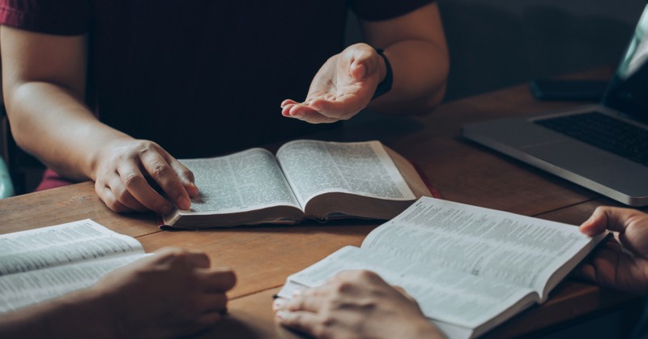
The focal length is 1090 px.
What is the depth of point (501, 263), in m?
1.16
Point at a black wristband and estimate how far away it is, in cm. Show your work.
Location: (387, 77)
Edges: (382, 94), (383, 50)
Apparent size = √((383 - 382)² + (94 - 50)²) = 44 px
Real size ≈ 6.0 cm
Depth = focal length · real size / apparent size = 1090 · 6.0 / 44 = 148.6 cm
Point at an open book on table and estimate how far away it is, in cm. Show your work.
Location: (300, 184)
Edges: (164, 216), (419, 177)
Apparent size = √((419 - 164)² + (216 - 177)²) = 258 px
Real size ≈ 31.4 cm
Depth = focal length · real size / apparent size = 1090 · 31.4 / 258 = 132.7 cm
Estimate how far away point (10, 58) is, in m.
1.50
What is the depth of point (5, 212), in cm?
130.6
